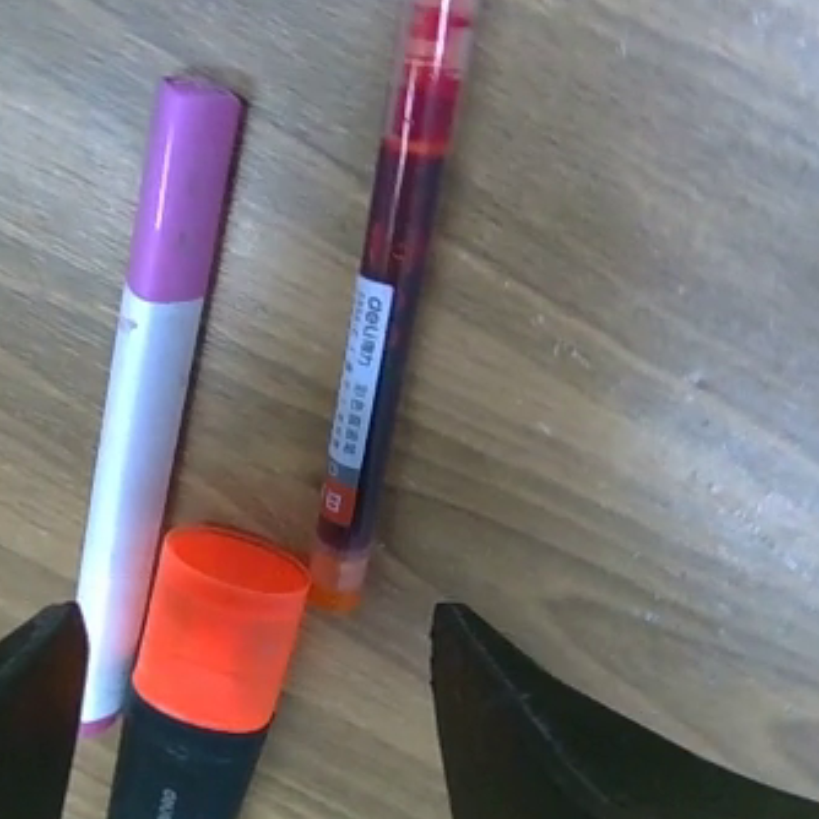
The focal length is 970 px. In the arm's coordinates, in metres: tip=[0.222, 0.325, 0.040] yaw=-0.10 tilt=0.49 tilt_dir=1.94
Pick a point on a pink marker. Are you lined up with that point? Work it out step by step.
Pink marker: at (197, 118)
Spot straight below the gripper: (273, 591)
Error right in the image ~ -0.009 m
Error up in the image ~ 0.072 m
Image right, in the arm's axes = (cos(yaw), sin(yaw)) = (cos(-0.10), sin(-0.10)) = (0.995, -0.100)
Image up, in the arm's axes = (-sin(yaw), cos(yaw)) = (0.100, 0.995)
Move = error right * image right + error up * image up = -0.009 * (0.995, -0.100) + 0.072 * (0.100, 0.995) = (-0.002, 0.073) m
Target = tip + move = (0.222, 0.325) + (-0.002, 0.073) = (0.220, 0.398) m
Length of the move = sqrt((-0.002)**2 + 0.073**2) = 0.073 m
Lined up (within 0.02 m)? 0.073 >= 0.02, so no
